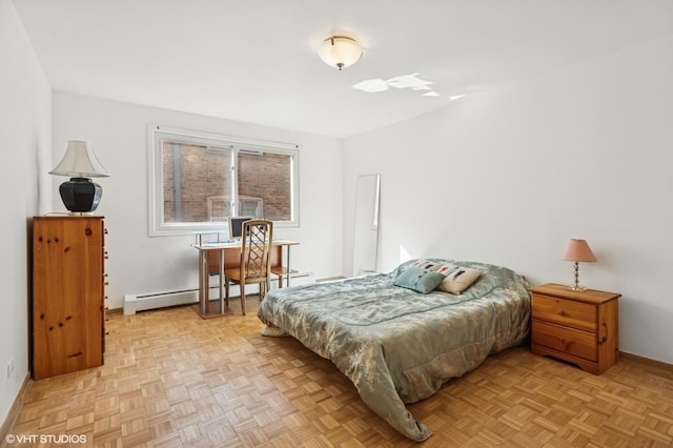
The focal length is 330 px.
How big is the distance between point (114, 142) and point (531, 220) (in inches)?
180

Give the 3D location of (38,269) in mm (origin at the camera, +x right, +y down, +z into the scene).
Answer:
(-2091, 321, 2312)

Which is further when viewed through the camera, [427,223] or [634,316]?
[427,223]

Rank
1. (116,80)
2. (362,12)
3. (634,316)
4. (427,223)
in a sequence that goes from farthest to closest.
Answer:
(427,223) → (116,80) → (634,316) → (362,12)

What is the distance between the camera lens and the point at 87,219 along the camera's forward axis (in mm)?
2494

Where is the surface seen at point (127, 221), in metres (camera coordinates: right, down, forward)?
(-2.45, -0.03, 3.87)

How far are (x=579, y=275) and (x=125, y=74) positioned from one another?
445 centimetres

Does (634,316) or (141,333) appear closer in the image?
(634,316)

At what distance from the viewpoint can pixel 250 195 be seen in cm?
483

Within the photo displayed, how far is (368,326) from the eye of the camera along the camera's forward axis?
7.14ft

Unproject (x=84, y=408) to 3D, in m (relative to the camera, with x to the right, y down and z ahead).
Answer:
(-1.51, 1.11, 1.98)

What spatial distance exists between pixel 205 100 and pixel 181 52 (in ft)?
3.76

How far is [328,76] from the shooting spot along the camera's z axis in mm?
3096

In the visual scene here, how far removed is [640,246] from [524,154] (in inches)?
47.8

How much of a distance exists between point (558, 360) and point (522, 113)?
88.9 inches

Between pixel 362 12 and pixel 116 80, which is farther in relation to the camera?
pixel 116 80

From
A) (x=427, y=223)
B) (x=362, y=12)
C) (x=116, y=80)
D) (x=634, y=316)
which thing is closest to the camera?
(x=362, y=12)

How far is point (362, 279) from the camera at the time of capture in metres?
3.68

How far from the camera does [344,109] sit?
4.09 meters

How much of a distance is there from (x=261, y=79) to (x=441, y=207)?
2.48 meters

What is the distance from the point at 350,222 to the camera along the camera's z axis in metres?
5.52

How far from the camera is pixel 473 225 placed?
3662mm

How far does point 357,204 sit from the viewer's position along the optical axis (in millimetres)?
5297
